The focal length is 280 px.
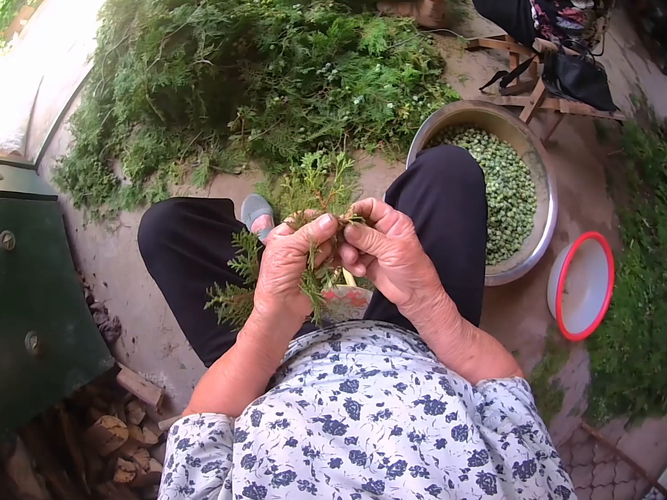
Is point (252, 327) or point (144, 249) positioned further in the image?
point (144, 249)

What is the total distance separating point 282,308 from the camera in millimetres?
257

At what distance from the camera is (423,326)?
28.5 cm

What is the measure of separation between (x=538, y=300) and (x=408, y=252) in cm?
84.4

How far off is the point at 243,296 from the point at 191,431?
0.166 meters

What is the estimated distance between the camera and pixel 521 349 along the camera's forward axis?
767mm

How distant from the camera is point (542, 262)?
2.438ft

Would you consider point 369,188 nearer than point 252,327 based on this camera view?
No

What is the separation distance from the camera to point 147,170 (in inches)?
28.21

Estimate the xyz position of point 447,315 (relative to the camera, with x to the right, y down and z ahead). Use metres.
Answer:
(0.121, 0.068, 0.267)

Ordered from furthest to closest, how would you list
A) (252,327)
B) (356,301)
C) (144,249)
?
(356,301) > (144,249) > (252,327)

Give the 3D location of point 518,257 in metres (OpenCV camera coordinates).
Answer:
(0.509, 0.019, 0.631)

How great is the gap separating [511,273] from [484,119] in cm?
42.8

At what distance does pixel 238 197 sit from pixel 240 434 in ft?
2.166

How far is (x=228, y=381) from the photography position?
0.257 meters

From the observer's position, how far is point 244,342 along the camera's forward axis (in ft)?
0.854

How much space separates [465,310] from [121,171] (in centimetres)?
107.0

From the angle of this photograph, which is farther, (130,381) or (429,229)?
(130,381)

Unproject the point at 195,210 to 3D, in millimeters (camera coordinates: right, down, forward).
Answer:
(-188, -54, 340)

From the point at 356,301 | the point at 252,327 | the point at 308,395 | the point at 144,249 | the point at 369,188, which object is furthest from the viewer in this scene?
the point at 369,188

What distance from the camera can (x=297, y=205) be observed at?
736 mm

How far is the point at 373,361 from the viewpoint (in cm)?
26.6

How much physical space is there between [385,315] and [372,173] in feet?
1.447
